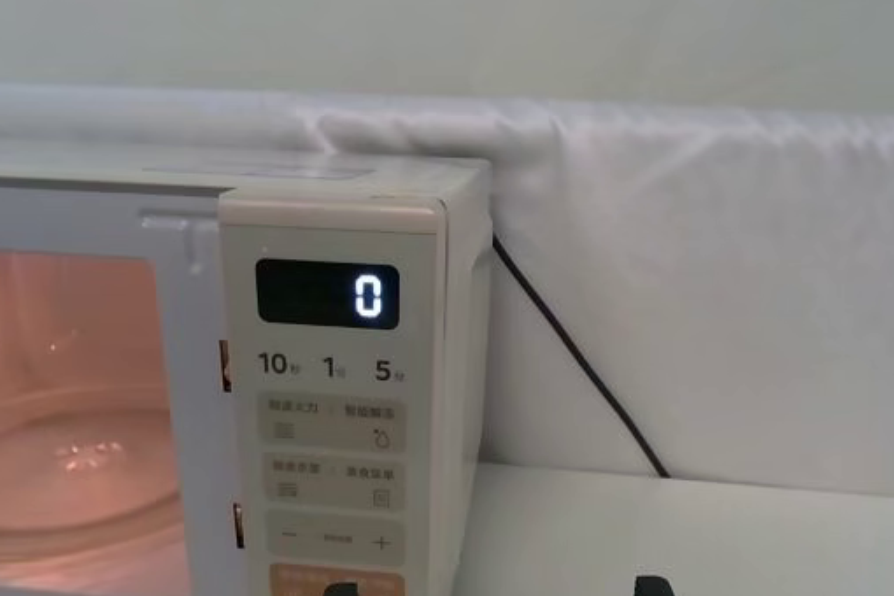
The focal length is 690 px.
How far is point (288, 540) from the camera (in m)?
0.294
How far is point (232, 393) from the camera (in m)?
0.274
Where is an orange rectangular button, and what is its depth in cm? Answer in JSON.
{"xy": [298, 586], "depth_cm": 30.3}
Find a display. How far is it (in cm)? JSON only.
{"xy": [318, 293], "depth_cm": 25.5}
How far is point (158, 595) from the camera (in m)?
0.352
